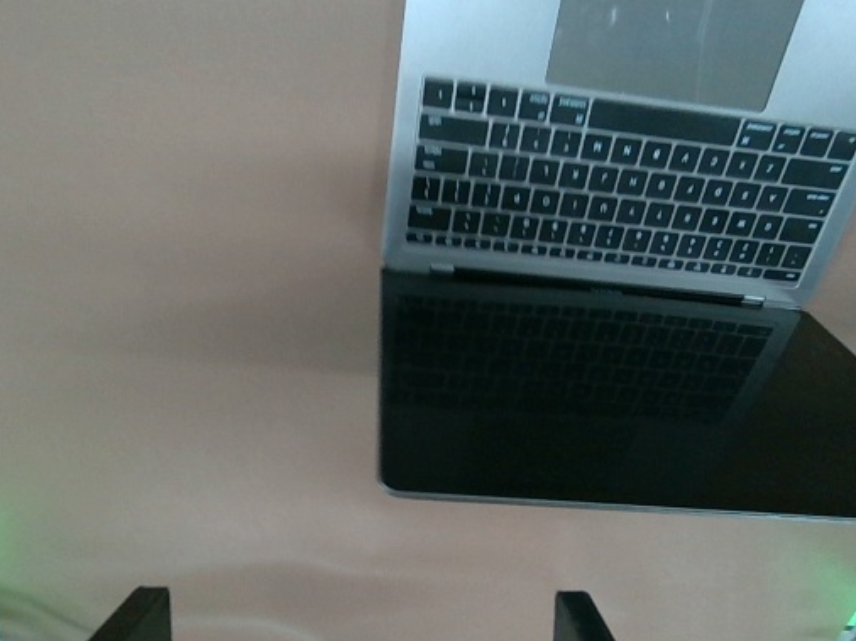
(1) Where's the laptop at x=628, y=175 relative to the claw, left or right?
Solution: right
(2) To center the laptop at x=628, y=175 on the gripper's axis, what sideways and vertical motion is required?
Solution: 148 millimeters to the right, then 153 millimeters up
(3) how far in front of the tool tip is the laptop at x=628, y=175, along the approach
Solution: approx. 256 millimeters
